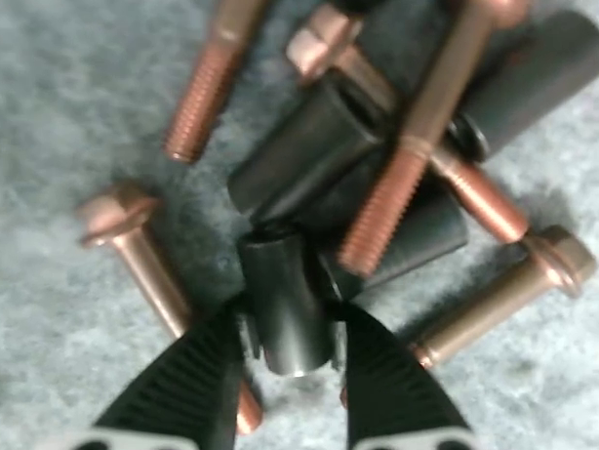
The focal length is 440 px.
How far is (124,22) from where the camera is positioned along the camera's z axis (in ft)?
0.36

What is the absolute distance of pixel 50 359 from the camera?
14.0 centimetres

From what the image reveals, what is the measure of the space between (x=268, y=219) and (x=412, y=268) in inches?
1.59

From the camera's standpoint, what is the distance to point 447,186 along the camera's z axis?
0.11m

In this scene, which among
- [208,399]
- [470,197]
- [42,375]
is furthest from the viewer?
[42,375]

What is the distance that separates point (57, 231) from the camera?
0.13m

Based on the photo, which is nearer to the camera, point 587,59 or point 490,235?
point 587,59

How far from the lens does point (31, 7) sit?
109mm

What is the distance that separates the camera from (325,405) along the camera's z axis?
146 mm

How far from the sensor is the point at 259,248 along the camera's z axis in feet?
0.34

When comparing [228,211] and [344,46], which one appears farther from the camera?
[228,211]

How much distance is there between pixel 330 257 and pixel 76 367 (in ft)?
0.30

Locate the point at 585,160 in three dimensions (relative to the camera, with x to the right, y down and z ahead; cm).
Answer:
(7.6, -1.7, 11.5)

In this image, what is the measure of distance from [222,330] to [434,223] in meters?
0.06

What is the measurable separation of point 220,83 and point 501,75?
0.07 m

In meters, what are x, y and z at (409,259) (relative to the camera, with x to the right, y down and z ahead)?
(0.028, 0.009, 0.113)

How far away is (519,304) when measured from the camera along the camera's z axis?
11.7cm

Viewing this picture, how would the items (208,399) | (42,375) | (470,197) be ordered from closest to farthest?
1. (208,399)
2. (470,197)
3. (42,375)

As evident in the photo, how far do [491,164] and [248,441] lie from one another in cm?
11.8

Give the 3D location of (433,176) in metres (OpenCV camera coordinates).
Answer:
(0.034, -0.012, 0.112)

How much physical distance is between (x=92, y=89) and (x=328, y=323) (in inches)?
3.38

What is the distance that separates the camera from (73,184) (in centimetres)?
12.3

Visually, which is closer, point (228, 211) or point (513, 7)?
point (513, 7)
